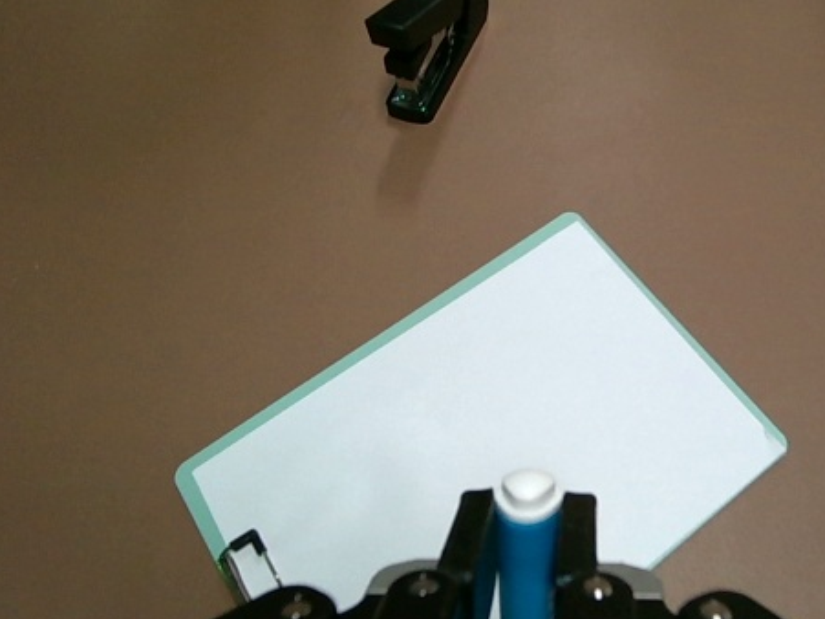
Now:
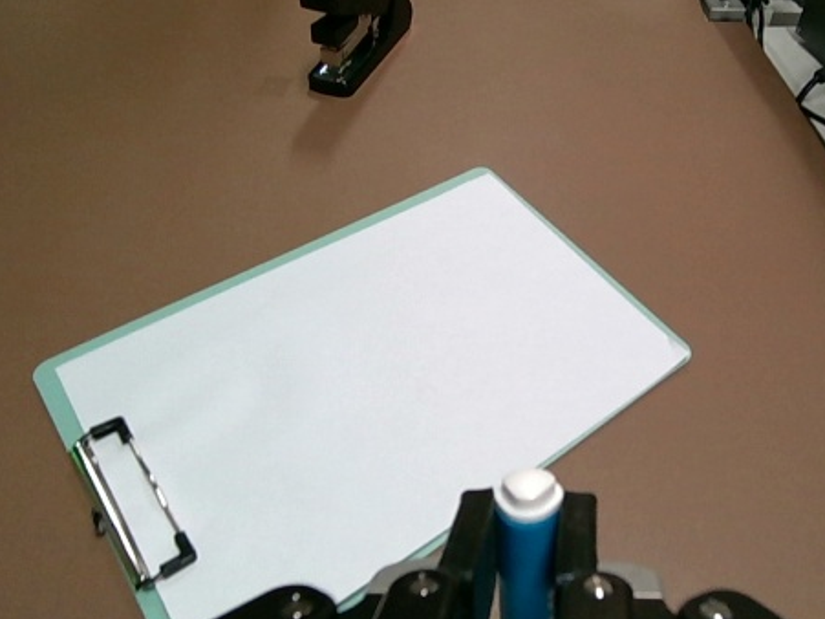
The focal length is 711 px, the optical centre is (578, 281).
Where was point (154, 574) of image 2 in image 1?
out of view
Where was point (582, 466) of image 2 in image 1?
[675, 578]
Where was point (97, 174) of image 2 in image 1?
[199, 241]
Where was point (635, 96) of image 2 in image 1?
[736, 97]
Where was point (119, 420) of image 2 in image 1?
[253, 532]
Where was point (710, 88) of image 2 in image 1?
[822, 80]
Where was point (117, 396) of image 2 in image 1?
[249, 502]
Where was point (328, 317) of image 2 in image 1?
[427, 410]
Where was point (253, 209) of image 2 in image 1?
[347, 278]
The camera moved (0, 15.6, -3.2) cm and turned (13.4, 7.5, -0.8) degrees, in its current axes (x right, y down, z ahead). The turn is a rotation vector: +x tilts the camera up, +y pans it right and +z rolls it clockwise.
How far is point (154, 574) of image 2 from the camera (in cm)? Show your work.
In image 1: out of view, so can't triangulate
Depth by eye ≈ 31.9 cm
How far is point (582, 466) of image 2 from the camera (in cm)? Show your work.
In image 1: (675, 578)
Lens distortion: small
Without the rotation = (675, 578) rotated by (-13.4, -7.5, 0.8) degrees = (582, 796)
Disparity in y = 796 − 466 = 330 px
Pixels from centre = 796 − 281 = 515 px
Depth = (focal length × move down − pixels from centre × move ahead) / disparity = (711 × 15.6 − 515 × (-3.2)) / 330 = (11091.6 − (-1648)) / 330 = 12739.6 / 330 = 38.6 cm
